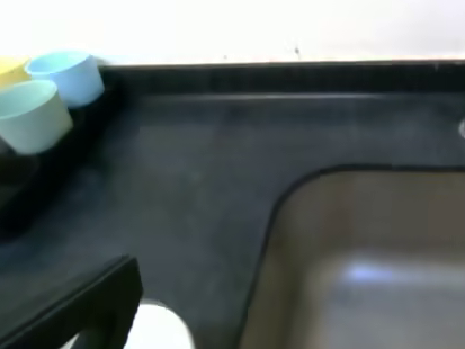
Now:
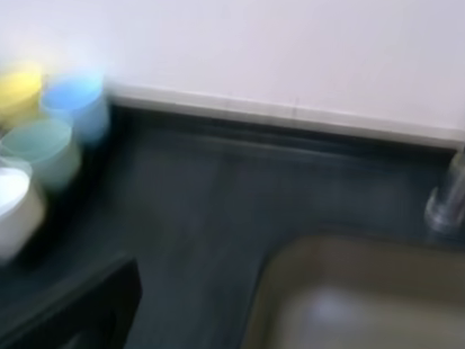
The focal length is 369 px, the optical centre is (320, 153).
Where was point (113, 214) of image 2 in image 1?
[106, 176]
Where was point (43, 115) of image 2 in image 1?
[27, 78]
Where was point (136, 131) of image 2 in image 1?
[132, 98]
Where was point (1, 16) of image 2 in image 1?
out of view
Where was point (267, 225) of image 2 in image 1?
[277, 167]
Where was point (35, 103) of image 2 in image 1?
[21, 69]
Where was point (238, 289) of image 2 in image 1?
[247, 232]
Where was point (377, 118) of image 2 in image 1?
[389, 51]
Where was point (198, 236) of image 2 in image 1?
[200, 186]
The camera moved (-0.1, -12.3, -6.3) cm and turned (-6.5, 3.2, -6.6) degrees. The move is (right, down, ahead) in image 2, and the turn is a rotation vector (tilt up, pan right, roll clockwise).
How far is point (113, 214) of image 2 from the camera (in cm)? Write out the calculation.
Match in image 1: (106, 176)
Lens distortion: small
With the camera's turn undone = (106, 176) rotated by (6.5, -3.2, 6.6) degrees = (78, 107)
Shift in y = 107 - 214 = -107 px
Pixels from centre = 107 - 153 = -46 px
Depth = (focal length * move down - pixels from centre * move ahead) / shift = (369 * (-12.3) - (-46) * (-6.3)) / (-107) = (-4538.7 - 289.8) / (-107) = -4828.5 / (-107) = 45.1 cm
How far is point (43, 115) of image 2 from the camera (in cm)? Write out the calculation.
Match in image 1: (27, 78)
Lens distortion: small
With the camera's turn undone = (27, 78) rotated by (6.5, -3.2, 6.6) degrees = (-6, -9)
Shift in y = -9 - 115 = -124 px
Pixels from centre = -9 - 153 = -162 px
Depth = (focal length * move down - pixels from centre * move ahead) / shift = (369 * (-12.3) - (-162) * (-6.3)) / (-124) = (-4538.7 - 1020.6) / (-124) = -5559.3 / (-124) = 44.8 cm
